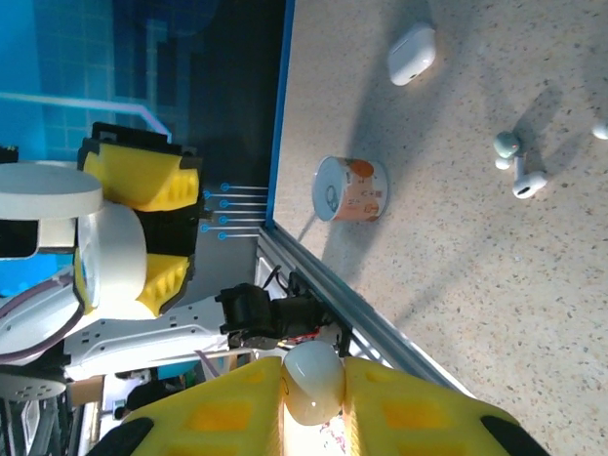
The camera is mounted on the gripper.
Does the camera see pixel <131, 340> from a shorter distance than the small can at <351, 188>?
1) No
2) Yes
1)

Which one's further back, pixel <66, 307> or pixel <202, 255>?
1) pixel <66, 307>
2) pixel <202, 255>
2)

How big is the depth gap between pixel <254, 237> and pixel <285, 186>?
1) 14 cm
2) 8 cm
1)

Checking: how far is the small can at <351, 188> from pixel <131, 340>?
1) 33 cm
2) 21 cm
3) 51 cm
1)

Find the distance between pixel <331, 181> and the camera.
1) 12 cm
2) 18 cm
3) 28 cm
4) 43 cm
4)

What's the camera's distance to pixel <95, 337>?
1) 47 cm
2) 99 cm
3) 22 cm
1)

